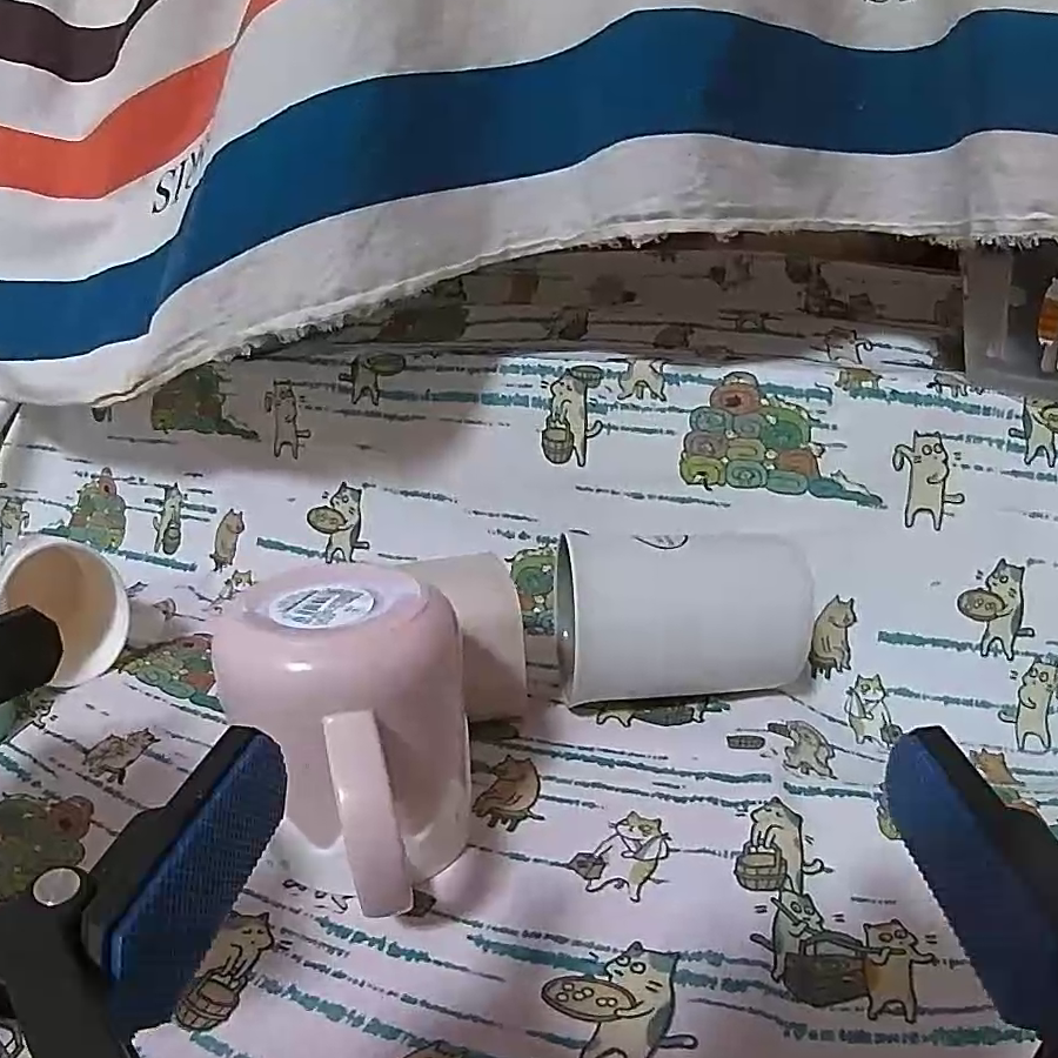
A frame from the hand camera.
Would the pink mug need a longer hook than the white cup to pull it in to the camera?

no

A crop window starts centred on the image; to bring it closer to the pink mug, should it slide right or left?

left

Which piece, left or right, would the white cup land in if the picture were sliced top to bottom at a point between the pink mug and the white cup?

right

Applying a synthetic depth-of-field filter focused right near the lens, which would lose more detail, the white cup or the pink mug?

the white cup

